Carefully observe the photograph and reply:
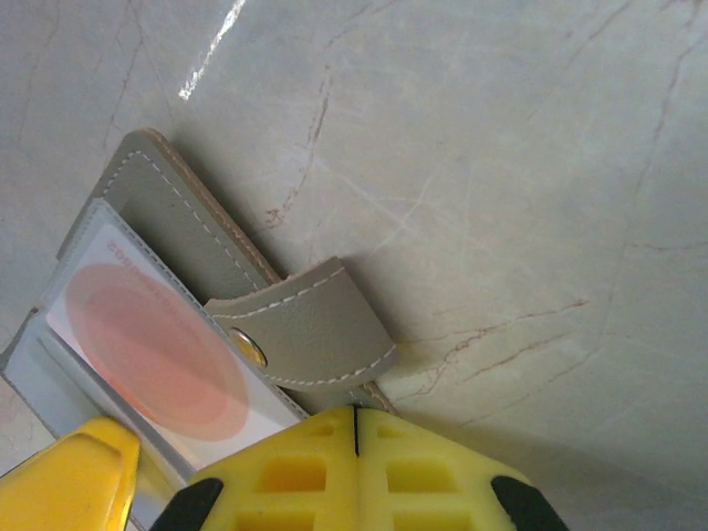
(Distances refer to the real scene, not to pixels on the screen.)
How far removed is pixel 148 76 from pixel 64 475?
96mm

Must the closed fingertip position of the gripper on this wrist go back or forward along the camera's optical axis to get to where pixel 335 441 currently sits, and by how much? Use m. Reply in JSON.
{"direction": "back", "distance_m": 0.018}

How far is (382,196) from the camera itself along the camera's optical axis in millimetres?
70

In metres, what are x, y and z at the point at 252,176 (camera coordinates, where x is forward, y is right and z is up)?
(0.080, -0.018, 0.017)

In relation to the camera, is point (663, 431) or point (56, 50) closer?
point (663, 431)

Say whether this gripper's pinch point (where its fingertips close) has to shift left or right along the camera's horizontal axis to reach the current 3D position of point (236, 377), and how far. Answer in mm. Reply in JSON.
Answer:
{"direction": "left", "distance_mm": 26}

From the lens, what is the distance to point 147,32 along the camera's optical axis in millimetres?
77

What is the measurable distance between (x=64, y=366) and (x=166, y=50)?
0.103m

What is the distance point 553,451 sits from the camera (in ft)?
0.252

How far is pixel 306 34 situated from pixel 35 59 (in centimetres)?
6.9

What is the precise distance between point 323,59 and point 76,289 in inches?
3.20

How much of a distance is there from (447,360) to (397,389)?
1.5cm

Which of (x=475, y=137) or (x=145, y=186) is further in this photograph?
(x=145, y=186)

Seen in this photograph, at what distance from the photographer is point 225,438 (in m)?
0.108

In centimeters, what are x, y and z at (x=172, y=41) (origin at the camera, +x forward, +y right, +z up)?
(7.5, -3.1, 3.9)

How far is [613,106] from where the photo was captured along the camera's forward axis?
51mm

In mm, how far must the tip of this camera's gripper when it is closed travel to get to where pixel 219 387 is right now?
32

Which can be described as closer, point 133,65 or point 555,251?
point 555,251

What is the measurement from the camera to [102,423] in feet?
0.415

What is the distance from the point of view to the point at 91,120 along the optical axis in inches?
3.70

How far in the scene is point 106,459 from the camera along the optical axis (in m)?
0.116

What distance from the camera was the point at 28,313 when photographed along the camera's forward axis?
15.5 centimetres

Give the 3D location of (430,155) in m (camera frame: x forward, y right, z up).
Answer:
(0.063, 0.012, 0.016)

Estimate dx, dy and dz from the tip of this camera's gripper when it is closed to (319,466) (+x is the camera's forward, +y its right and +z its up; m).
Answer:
(-0.023, -0.006, 0.003)

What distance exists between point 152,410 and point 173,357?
27 millimetres
